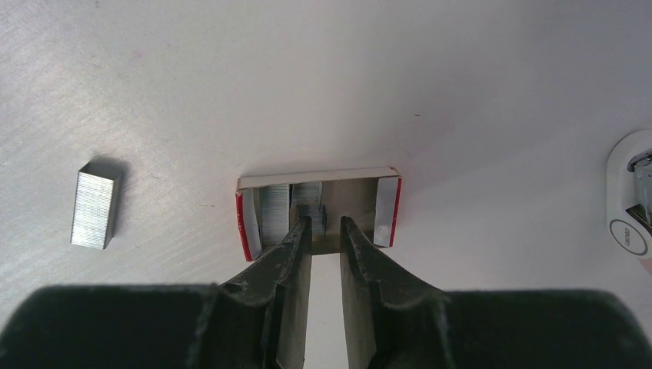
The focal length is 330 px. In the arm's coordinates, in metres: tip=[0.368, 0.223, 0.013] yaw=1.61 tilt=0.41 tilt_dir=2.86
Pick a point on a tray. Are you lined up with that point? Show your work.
Tray: at (387, 211)
Where the gripper would land: (324, 222)
Gap right in the picture ≈ 0.027 m
Gap up in the picture ≈ 0.008 m
Picture right, in the arm's axes = (cos(yaw), sin(yaw)) = (cos(1.61), sin(1.61)) = (-0.039, 0.999)
Picture up, in the arm's axes = (-sin(yaw), cos(yaw)) = (-0.999, -0.039)
Move = gap right * picture right + gap up * picture up = 0.027 * (-0.039, 0.999) + 0.008 * (-0.999, -0.039) = (-0.009, 0.027) m
Target = tip + move = (0.368, 0.223) + (-0.009, 0.027) = (0.359, 0.250) m
Distance to move = sqrt((-0.009)^2 + 0.027^2) = 0.028 m
Lined up (within 0.02 m)? 0.028 >= 0.02, so no
